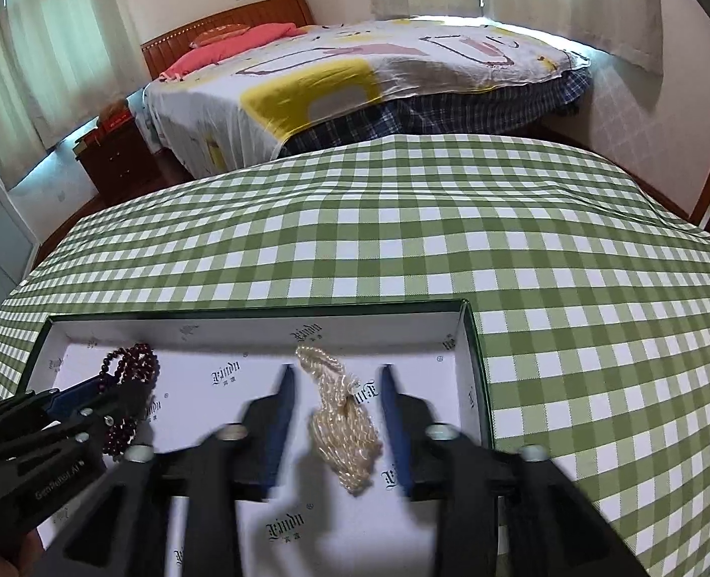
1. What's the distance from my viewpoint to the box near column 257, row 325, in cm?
15.1
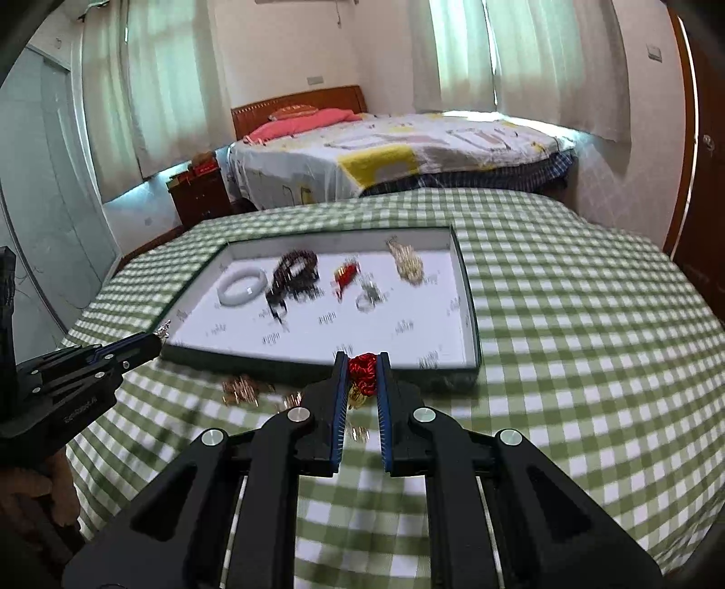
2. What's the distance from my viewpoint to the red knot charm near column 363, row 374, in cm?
11.8
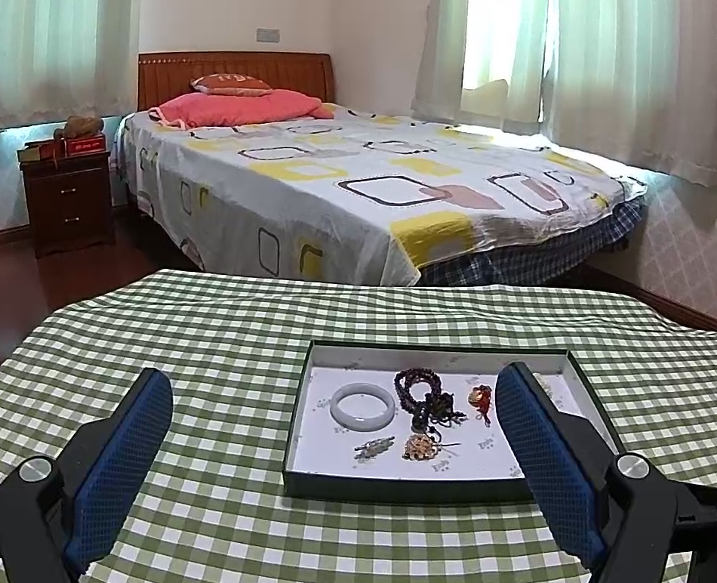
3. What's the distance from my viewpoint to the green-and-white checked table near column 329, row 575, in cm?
31.3
